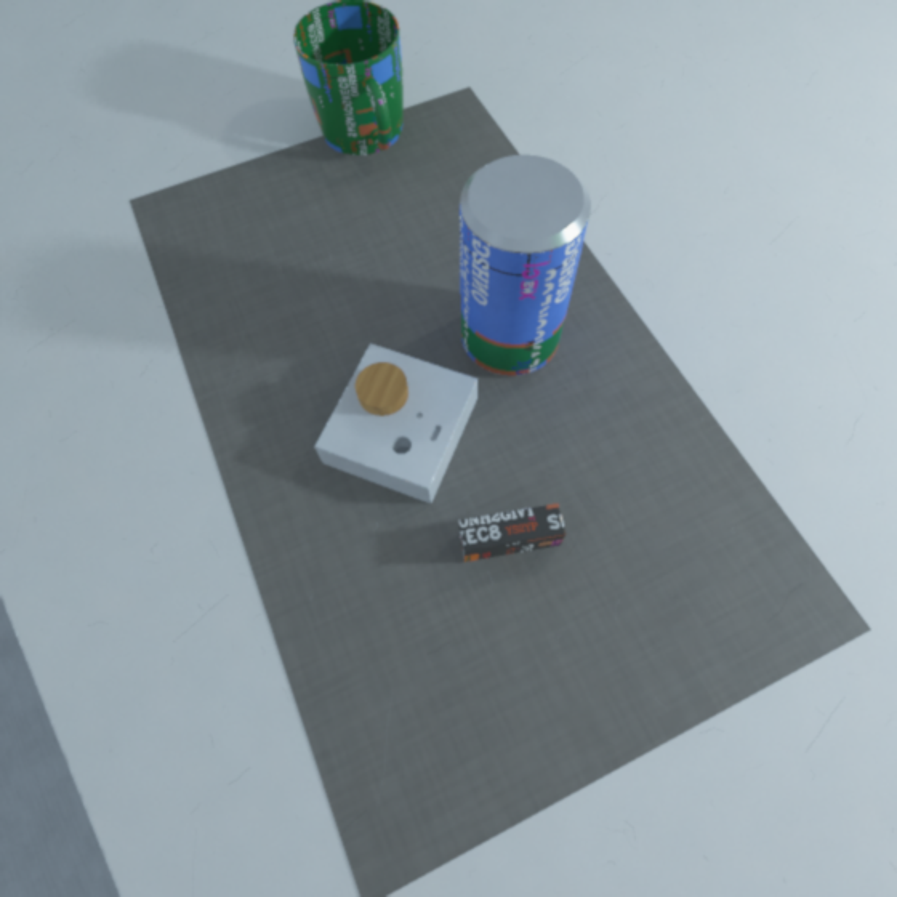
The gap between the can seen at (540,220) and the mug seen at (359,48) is 14.2 centimetres.
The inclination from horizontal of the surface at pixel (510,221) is 0 deg.
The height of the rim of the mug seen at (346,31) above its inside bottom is 7.0 centimetres.
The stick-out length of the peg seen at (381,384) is 1.1 centimetres.
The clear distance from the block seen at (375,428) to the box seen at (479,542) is 2.5 centimetres.
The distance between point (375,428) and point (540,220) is 14.8 centimetres.
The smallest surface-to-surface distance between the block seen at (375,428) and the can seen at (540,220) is 2.0 centimetres.
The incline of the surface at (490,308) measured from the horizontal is 90 deg.
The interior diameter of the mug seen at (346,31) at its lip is 7.4 centimetres.
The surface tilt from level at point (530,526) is 0 deg.
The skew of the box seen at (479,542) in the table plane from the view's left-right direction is 10 deg.
